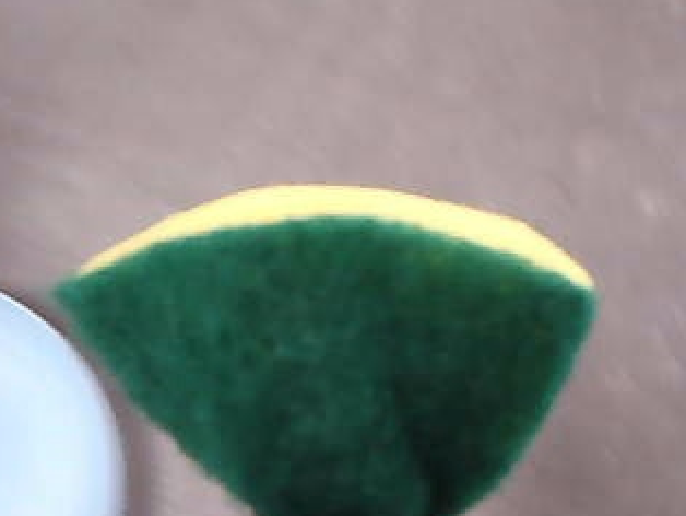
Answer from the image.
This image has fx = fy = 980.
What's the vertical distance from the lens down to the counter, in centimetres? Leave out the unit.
35.4

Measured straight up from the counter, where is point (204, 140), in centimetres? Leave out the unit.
0.0

